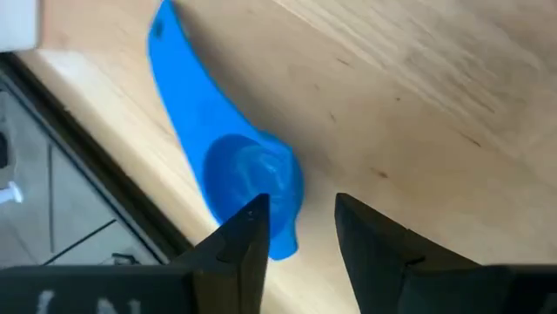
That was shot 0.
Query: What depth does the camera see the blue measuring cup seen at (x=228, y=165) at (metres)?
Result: 0.137 m
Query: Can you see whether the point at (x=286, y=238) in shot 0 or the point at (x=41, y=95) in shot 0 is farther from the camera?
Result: the point at (x=41, y=95) in shot 0
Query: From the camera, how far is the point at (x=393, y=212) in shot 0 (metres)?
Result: 0.110 m
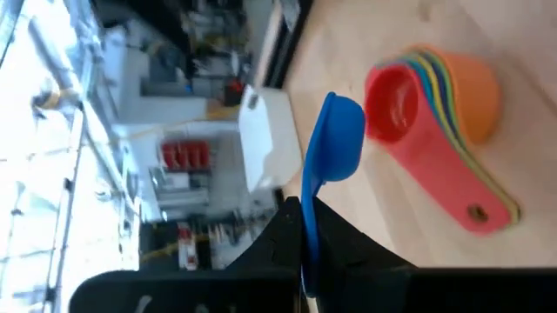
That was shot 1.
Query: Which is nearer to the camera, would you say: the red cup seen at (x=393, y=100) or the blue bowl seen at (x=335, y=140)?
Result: the blue bowl
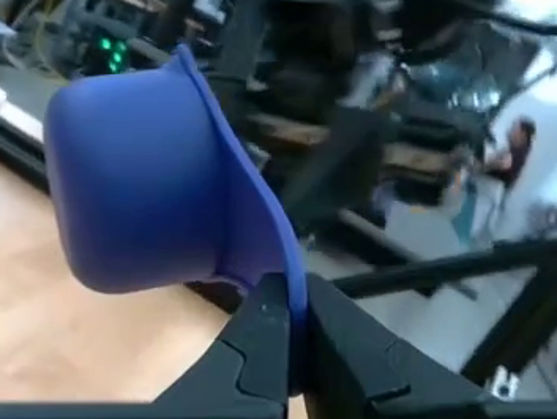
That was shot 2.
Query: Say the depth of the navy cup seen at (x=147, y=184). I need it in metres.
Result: 0.128 m
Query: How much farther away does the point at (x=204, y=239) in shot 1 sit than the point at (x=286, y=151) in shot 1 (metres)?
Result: 2.084 m
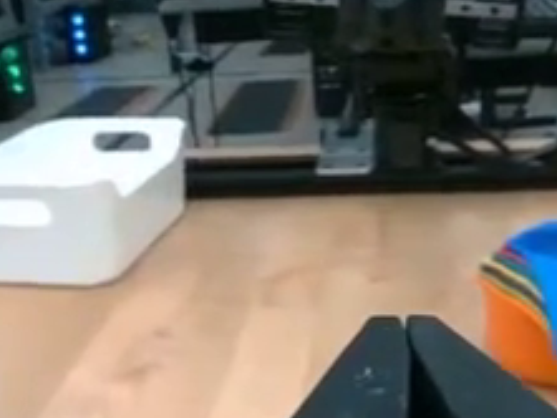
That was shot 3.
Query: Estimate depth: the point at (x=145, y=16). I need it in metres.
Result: 5.127 m
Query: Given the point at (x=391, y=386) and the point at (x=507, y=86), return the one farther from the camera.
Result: the point at (x=507, y=86)
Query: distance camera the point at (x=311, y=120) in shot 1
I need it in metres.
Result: 0.494 m
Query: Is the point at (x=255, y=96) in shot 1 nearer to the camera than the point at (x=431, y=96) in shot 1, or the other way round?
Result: the point at (x=431, y=96) in shot 1
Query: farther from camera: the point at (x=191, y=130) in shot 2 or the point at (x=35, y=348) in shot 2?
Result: the point at (x=35, y=348) in shot 2
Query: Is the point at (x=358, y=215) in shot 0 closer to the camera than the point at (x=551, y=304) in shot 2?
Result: yes
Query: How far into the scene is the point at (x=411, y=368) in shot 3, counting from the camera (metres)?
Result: 0.090 m
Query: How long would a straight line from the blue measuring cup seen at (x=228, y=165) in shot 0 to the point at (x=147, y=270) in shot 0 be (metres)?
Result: 0.102 m
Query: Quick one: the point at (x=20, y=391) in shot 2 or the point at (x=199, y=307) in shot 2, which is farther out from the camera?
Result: the point at (x=199, y=307) in shot 2
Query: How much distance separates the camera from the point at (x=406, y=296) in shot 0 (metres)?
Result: 0.061 m
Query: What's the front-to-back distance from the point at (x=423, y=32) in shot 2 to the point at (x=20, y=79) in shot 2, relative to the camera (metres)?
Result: 3.440 m
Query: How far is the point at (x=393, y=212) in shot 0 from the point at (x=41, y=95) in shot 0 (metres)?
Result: 0.296 m
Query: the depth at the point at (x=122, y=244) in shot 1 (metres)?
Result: 3.762 m
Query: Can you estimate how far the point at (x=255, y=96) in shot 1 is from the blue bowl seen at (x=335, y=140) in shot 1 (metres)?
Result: 0.472 m
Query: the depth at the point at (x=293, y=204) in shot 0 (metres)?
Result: 0.123 m
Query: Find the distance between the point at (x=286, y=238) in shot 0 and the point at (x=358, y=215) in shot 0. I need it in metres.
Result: 0.051 m
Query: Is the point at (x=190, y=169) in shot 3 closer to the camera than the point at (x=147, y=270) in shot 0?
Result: no
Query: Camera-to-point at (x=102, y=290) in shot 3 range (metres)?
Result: 0.603 m
